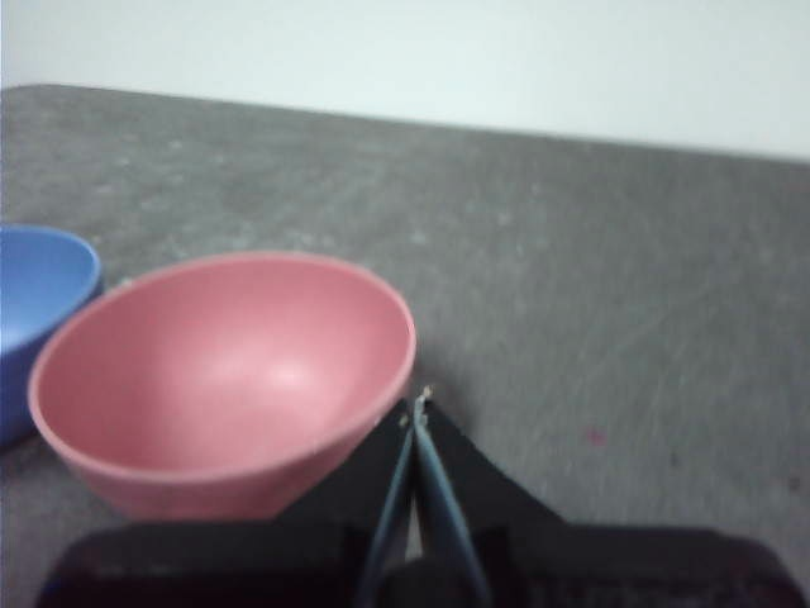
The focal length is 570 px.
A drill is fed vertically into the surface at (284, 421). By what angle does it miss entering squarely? 9°
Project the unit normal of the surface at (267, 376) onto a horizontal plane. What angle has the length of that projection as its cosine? 53°
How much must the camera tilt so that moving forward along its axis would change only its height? 57°
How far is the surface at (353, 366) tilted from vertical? 31°
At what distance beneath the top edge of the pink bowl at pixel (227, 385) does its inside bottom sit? 7.0 centimetres
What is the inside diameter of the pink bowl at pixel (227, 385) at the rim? 14.8 centimetres
